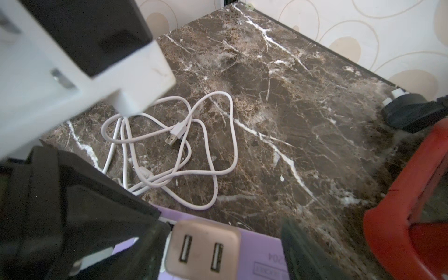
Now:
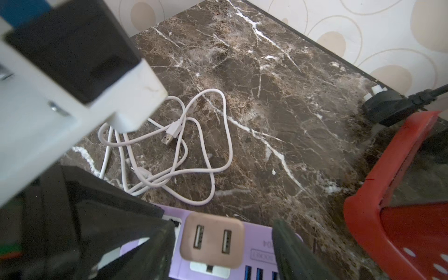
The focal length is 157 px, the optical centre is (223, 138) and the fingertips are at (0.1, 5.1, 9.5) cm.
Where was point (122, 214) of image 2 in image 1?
[116, 207]
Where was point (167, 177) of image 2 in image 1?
[168, 178]
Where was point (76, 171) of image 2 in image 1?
[72, 158]
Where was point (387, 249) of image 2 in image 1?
[420, 276]
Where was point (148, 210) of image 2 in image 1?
[144, 209]
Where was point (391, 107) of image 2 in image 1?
[416, 111]
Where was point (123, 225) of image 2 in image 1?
[114, 218]
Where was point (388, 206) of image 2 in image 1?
[419, 222]
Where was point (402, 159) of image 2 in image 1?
[433, 168]
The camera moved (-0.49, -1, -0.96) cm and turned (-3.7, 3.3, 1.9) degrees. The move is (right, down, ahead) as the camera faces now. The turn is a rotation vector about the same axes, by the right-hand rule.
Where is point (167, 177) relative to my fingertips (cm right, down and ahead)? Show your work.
Match in image 1: (168, 178)
Lens distortion: small
Corrected for the turn = (168, 178) rotated by (3.7, -3.3, -1.9) degrees = (160, 170)
Shift in x = 160 - 167 = -7 px, too small to triangulate
Estimated depth: about 17.7 cm
Right of the camera: about -6.3 cm
Down from the camera: about 4.1 cm
From the fingertips = (right, down, depth) - fingertips = (-6.3, 4.1, 17.7) - (0.1, 5.1, 9.5) = (-6.4, -1.0, 8.2) cm
Is that point where the fingertips would close? no
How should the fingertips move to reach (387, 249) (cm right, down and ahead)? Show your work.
Match in image 1: (420, 276)
Lens distortion: small
Corrected for the turn = (420, 276) rotated by (3.7, -3.3, -1.9) degrees = (393, 245)
Shift in x = 393 - 387 = 6 px, too small to triangulate
Estimated depth: about 12.9 cm
Right of the camera: about 13.6 cm
Down from the camera: about 8.5 cm
From the fingertips = (right, down, depth) - fingertips = (13.6, 8.5, 12.9) - (0.1, 5.1, 9.5) = (13.5, 3.4, 3.4) cm
Is that point where the fingertips would close? no
